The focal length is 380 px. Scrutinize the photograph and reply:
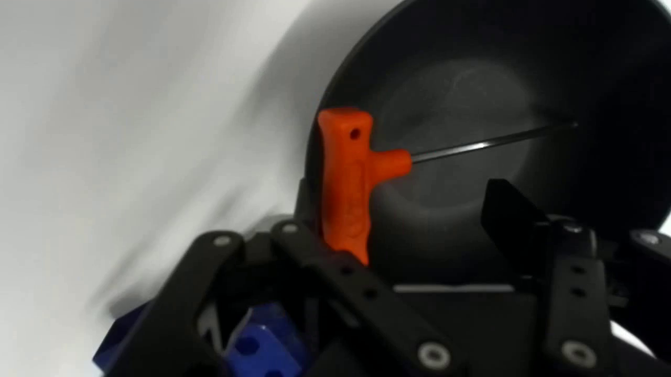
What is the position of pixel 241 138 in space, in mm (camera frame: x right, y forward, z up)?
(-62, 247, 33)

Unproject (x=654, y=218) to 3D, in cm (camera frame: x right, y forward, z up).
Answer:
(17.0, 20.7, -1.5)

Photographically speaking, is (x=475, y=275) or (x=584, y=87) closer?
(x=584, y=87)

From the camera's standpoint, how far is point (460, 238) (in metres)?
0.264

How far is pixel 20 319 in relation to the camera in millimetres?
256

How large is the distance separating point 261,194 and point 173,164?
58mm

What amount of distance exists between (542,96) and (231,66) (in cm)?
18.9

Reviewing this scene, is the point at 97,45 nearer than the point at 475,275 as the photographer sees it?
Yes

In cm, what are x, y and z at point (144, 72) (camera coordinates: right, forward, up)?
(-11.4, 22.7, 6.9)

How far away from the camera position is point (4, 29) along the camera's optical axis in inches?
8.08

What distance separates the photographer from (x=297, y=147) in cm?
25.3

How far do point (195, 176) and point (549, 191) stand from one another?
229mm

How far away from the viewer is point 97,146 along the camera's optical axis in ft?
0.768

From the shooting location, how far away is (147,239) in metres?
0.257

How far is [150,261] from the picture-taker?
26.1 centimetres

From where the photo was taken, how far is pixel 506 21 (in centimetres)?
20.4

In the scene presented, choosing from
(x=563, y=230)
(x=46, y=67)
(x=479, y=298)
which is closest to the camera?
(x=479, y=298)

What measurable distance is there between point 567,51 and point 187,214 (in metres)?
0.248

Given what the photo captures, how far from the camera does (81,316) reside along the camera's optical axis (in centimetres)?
26.4

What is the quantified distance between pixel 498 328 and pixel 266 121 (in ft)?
0.640

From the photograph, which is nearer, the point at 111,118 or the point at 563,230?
the point at 563,230

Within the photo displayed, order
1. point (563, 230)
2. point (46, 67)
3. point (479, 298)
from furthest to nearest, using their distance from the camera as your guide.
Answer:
point (46, 67) > point (563, 230) > point (479, 298)

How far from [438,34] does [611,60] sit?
0.303 ft
